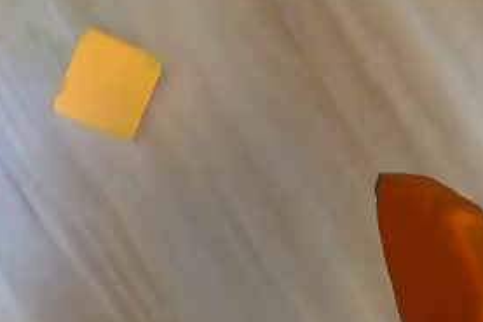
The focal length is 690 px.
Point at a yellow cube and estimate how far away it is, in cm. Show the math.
Position in the image: (110, 80)
Edge pixels: (90, 127), (126, 43)
Apparent span = √((126 − 90)² + (127 − 43)²) = 91 px
Physical span ≈ 4.3 cm
Depth = focal length × physical span / apparent span = 690 × 4.3 / 91 = 32.6 cm
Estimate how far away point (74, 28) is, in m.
0.340
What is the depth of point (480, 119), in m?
0.362
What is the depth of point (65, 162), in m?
0.343
